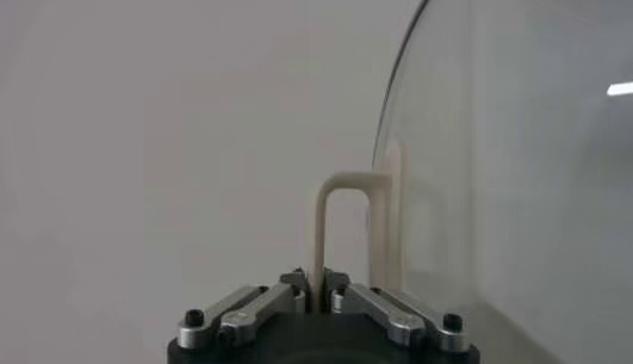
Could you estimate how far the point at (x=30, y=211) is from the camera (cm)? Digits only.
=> 60
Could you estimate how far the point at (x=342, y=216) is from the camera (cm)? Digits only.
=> 59
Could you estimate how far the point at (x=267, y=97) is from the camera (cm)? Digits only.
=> 58
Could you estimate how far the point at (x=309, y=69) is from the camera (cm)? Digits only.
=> 57
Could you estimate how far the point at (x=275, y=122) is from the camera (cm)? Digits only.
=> 58
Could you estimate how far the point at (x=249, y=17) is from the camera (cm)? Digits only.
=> 57
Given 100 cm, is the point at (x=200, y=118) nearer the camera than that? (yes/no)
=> Yes
